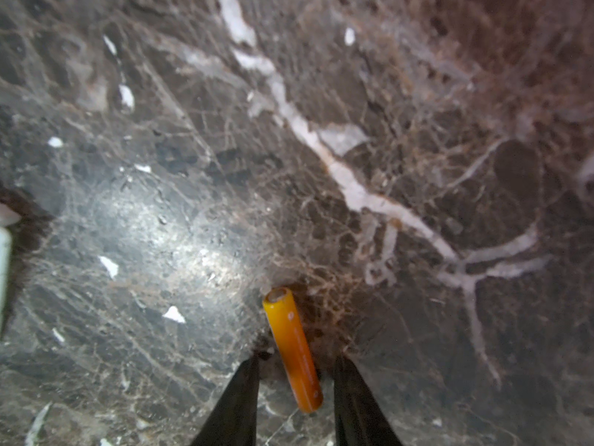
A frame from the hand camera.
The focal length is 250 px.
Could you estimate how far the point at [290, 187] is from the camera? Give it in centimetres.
8.0 cm
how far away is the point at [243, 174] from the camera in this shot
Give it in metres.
0.080 m
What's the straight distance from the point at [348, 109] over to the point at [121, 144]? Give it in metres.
0.071 m
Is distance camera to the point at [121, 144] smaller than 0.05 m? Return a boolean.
false
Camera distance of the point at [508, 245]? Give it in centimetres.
8.1 cm
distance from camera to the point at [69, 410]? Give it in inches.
4.2 in
